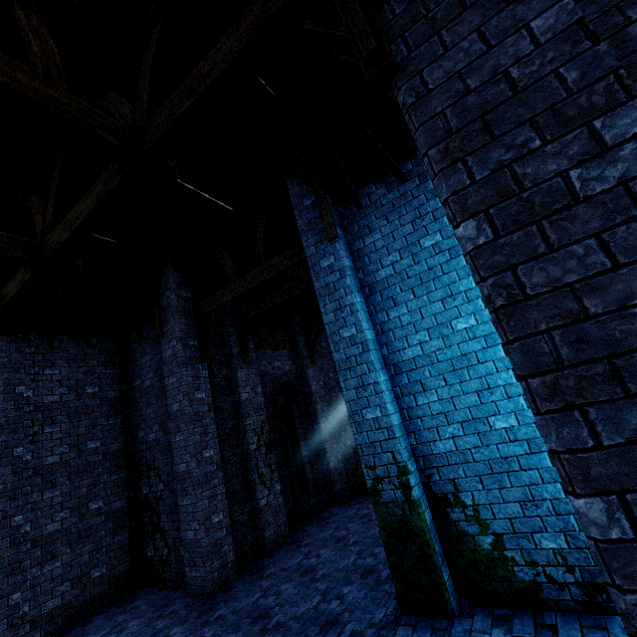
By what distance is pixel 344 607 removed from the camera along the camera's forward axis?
17.6 feet

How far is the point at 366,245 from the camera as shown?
6211 millimetres

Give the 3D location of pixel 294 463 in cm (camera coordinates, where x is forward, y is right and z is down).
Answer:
(1159, -89, 527)

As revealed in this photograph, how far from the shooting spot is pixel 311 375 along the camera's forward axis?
13227 mm

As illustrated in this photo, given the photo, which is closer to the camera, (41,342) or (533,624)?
(533,624)

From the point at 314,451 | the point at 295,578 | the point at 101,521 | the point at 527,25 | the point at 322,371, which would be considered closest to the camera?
the point at 527,25

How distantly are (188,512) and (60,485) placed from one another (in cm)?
350

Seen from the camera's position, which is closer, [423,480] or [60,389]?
[423,480]

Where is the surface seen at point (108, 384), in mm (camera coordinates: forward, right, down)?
(9844, -6475, 2046)

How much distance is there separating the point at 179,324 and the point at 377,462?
6.35 metres

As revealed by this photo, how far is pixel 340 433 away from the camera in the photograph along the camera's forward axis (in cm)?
1405

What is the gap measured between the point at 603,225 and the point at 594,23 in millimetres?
1660

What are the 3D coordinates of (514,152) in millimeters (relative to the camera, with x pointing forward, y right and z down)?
(1844, 1132, -959)

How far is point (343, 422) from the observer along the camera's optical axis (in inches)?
574

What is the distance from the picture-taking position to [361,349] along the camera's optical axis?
569 cm

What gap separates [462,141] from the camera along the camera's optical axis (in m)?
2.01

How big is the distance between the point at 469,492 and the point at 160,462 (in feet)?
25.9

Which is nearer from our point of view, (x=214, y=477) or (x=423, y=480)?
(x=423, y=480)

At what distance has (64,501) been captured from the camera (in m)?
8.02

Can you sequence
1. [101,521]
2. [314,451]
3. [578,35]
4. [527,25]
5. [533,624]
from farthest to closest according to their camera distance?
[314,451], [101,521], [533,624], [527,25], [578,35]

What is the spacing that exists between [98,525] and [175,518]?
2.15 m

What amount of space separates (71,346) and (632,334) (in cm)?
1179

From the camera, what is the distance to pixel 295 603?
19.3 ft
